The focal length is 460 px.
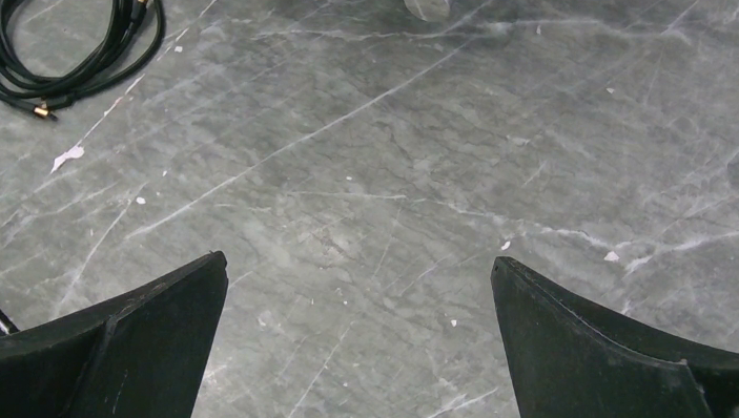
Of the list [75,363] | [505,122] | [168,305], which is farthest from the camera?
[505,122]

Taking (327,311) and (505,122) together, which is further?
(505,122)

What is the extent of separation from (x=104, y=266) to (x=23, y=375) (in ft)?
1.103

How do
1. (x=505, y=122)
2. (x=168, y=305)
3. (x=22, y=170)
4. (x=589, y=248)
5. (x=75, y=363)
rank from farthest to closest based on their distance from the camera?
(x=22, y=170) > (x=505, y=122) > (x=589, y=248) > (x=168, y=305) > (x=75, y=363)

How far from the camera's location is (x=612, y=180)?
33.9 centimetres

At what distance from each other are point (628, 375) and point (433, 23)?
0.371 meters

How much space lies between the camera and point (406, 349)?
0.321 m

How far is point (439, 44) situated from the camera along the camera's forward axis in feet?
1.260

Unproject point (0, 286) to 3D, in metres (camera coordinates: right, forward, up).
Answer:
(-0.296, 0.365, -0.062)

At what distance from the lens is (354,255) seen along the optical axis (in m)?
0.343

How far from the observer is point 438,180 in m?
0.352

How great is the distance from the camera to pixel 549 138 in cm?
35.2

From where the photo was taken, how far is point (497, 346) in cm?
31.6

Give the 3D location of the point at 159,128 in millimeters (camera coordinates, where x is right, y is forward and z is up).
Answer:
(-179, 389, 69)

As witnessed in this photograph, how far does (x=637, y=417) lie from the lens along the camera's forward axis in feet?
0.218

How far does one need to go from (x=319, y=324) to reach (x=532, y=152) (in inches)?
8.15

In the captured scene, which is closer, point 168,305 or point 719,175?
point 168,305

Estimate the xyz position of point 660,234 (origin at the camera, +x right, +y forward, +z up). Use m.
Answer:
(0.210, 0.325, -0.019)

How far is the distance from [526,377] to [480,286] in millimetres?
216

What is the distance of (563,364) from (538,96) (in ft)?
1.024

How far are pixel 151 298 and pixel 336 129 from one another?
28.3cm

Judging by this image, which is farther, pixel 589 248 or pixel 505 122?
pixel 505 122

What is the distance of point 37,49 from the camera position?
16.74 inches
